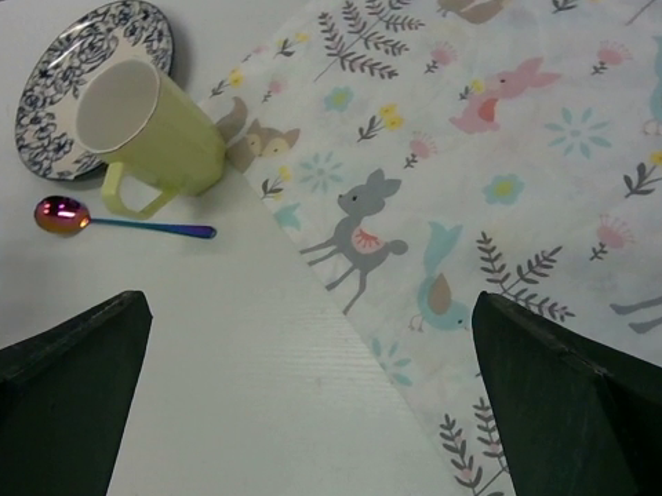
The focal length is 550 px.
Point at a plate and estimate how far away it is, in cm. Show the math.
Location: (123, 29)
Opposite edges: (30, 168), (149, 4)
Size in pixels = sqrt((149 - 30)**2 + (168 - 4)**2) = 203 px
Physical size ~ 21.6 cm
Distance = focal length * physical size / size in pixels = 550 * 21.6 / 203 = 58.5 cm
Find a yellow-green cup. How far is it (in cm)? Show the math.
Location: (171, 135)
Opposite edges: (112, 66), (175, 195)
Size in pixels = sqrt((175 - 112)**2 + (195 - 66)**2) = 144 px
Physical size ~ 11.1 cm
Distance = focal length * physical size / size in pixels = 550 * 11.1 / 144 = 42.4 cm
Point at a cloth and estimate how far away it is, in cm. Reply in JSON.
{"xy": [487, 112], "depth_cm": 39.1}
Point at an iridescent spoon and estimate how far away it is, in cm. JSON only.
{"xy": [65, 215], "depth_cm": 52.3}
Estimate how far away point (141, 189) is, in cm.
51.6
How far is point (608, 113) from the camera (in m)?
0.352
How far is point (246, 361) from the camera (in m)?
0.408
